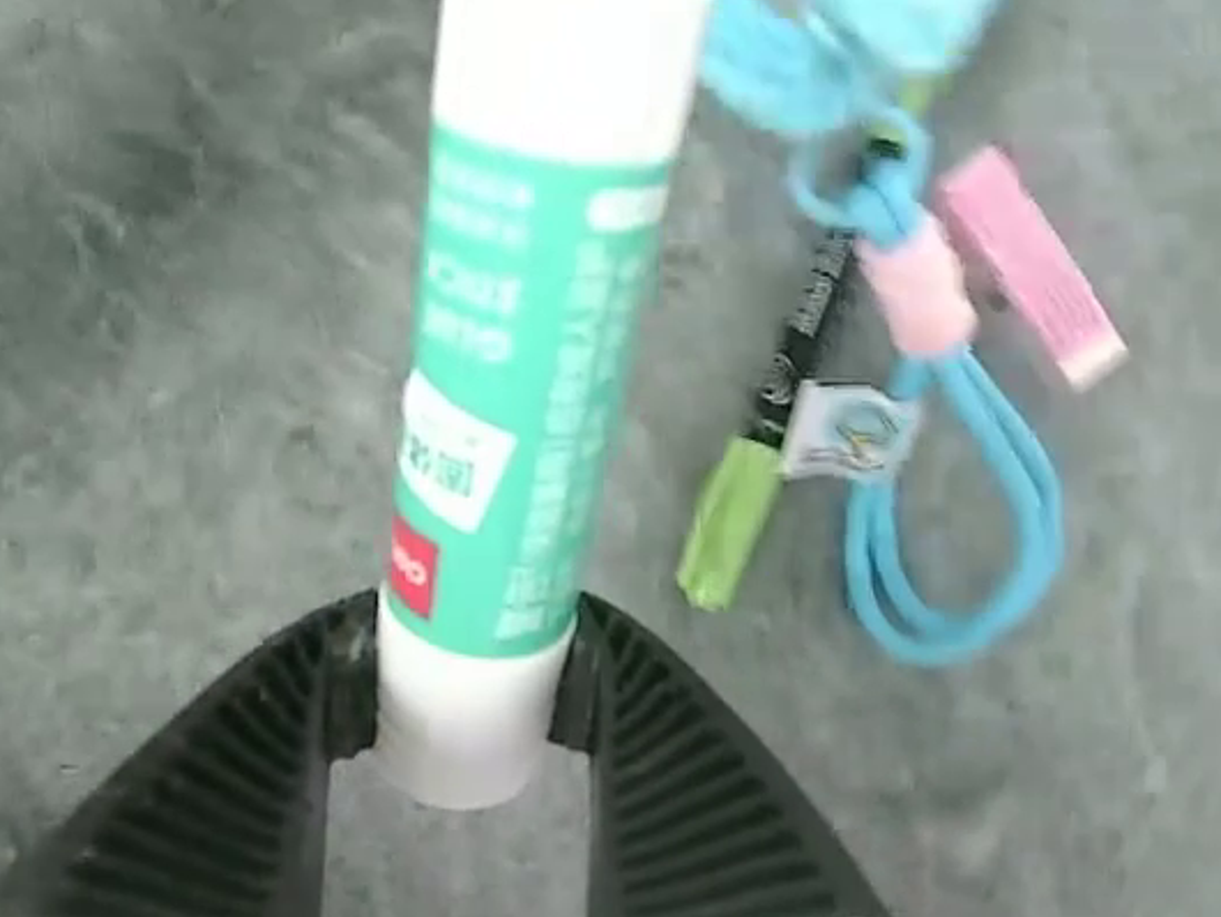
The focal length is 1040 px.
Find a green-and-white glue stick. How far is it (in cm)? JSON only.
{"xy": [519, 358], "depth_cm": 9.3}
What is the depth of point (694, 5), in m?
0.080
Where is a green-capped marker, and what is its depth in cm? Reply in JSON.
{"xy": [772, 450], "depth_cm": 24.4}
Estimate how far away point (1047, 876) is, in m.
0.271
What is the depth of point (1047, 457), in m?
0.261
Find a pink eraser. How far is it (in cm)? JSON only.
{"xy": [1026, 268], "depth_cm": 24.8}
